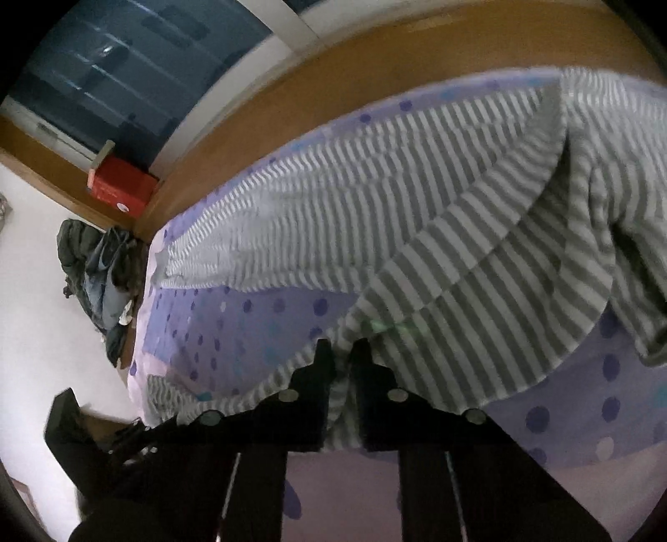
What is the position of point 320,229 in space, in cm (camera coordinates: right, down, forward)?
(-1.0, -3.7, 18.5)

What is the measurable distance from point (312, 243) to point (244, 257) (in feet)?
0.28

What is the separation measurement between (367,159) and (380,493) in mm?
218

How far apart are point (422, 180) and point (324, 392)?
5.35 inches

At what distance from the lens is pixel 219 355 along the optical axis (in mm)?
210

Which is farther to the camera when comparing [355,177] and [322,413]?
[355,177]

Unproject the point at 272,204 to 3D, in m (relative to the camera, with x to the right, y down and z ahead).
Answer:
(-0.061, -0.073, 0.234)

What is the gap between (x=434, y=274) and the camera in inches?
4.60

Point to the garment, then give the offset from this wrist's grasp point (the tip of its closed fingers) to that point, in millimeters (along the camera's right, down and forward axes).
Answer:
(417,217), offset (48, -74, 14)

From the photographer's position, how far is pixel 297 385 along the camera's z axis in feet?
0.28

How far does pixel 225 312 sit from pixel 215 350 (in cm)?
3.9

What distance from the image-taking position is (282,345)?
17.0 centimetres

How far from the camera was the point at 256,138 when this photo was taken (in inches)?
11.34

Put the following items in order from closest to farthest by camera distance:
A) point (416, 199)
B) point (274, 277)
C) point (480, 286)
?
point (480, 286), point (416, 199), point (274, 277)

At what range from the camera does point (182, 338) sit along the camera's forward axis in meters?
0.27

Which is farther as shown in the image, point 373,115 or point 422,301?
point 373,115

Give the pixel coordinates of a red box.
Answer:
(121,189)

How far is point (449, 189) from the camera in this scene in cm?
13.6

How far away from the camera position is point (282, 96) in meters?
0.23
